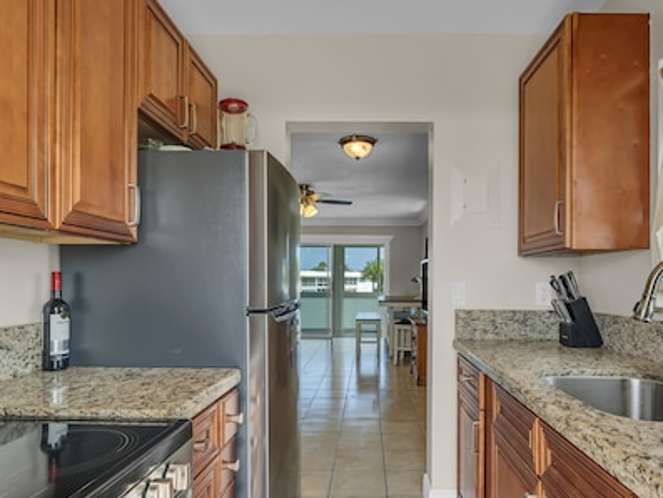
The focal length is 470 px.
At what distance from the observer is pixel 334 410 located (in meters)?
4.29

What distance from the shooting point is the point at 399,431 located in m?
3.62

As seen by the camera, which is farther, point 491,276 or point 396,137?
point 396,137

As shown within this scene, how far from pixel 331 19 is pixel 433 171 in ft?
2.91

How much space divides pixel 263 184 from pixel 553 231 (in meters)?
1.17

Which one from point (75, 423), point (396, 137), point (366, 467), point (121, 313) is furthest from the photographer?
point (396, 137)

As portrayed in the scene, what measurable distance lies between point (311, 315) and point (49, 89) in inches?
350

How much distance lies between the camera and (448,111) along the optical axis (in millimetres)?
2451

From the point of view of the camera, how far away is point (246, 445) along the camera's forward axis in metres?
1.57

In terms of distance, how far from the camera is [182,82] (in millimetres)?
1960

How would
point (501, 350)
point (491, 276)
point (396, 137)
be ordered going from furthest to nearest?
point (396, 137)
point (491, 276)
point (501, 350)

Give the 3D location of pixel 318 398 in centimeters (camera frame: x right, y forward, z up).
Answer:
(-12, 473, -153)

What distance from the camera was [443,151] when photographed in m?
2.44

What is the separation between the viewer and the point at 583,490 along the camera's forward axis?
36.3 inches

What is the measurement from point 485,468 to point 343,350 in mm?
6386

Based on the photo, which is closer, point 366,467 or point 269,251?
point 269,251

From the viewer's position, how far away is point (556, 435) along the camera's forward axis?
1.08 metres

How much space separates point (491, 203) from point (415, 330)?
3427 mm

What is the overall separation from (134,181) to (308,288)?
845 centimetres

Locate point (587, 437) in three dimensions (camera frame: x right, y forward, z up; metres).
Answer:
(0.51, 0.87, -0.37)

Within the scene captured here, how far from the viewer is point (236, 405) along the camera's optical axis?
1.55 metres

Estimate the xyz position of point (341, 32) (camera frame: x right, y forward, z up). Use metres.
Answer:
(0.06, 2.49, 1.10)

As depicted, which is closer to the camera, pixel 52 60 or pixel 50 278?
pixel 52 60
